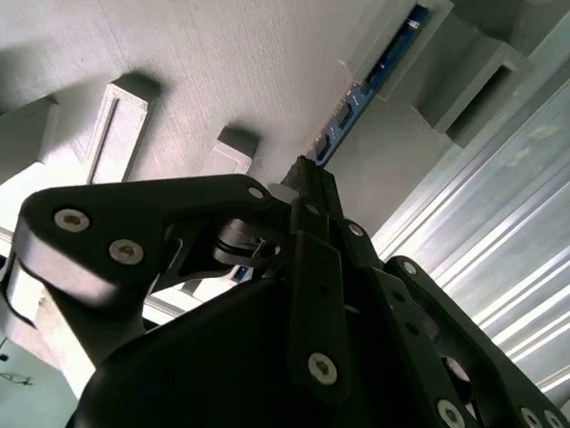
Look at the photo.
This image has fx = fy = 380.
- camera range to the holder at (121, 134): 16.0 centimeters
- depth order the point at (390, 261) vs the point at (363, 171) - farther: the point at (363, 171)
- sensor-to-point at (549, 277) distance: 21.0 centimeters
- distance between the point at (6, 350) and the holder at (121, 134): 175.7 centimeters
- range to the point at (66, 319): 6.9 centimeters
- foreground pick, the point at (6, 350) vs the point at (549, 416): the point at (549, 416)
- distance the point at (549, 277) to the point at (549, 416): 15.0 centimeters
